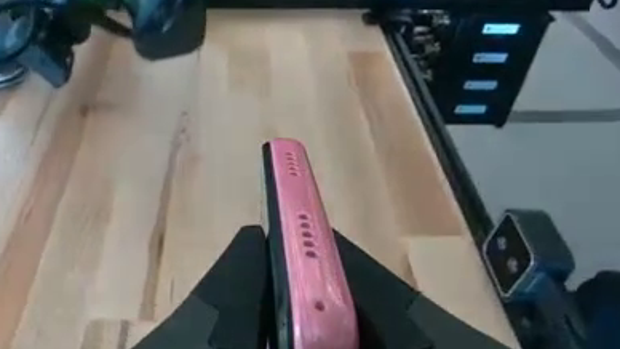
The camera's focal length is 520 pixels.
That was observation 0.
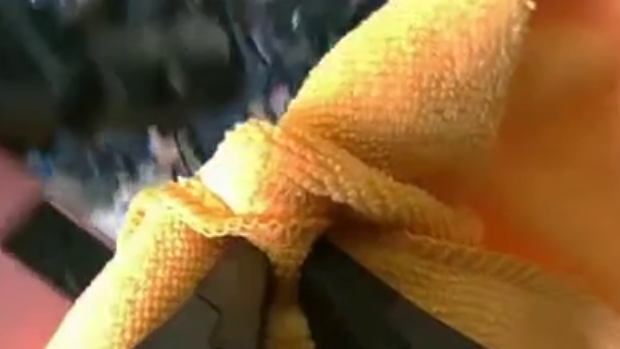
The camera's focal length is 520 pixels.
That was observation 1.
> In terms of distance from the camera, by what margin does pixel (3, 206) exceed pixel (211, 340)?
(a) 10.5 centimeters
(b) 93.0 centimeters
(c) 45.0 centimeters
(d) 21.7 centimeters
(a) 10.5 centimeters
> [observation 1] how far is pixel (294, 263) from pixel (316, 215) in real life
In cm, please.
0.9 centimeters
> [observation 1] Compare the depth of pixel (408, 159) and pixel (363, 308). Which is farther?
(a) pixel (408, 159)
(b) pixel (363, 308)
(a) pixel (408, 159)
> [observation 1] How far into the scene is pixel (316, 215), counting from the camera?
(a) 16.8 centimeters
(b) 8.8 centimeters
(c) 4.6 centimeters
(b) 8.8 centimeters
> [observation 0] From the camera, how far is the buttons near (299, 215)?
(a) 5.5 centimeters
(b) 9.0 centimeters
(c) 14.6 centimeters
(b) 9.0 centimeters
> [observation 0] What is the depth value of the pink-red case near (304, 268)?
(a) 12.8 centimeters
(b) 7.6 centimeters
(b) 7.6 centimeters
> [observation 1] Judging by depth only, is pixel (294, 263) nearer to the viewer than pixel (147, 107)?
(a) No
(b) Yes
(b) Yes
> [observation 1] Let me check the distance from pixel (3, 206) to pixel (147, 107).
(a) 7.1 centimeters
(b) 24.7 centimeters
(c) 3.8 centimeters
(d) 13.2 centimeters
(a) 7.1 centimeters
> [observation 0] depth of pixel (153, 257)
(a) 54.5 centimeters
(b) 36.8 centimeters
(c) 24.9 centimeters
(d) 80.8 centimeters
(b) 36.8 centimeters
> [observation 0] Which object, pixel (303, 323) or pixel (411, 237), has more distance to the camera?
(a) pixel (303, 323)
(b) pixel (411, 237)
(b) pixel (411, 237)
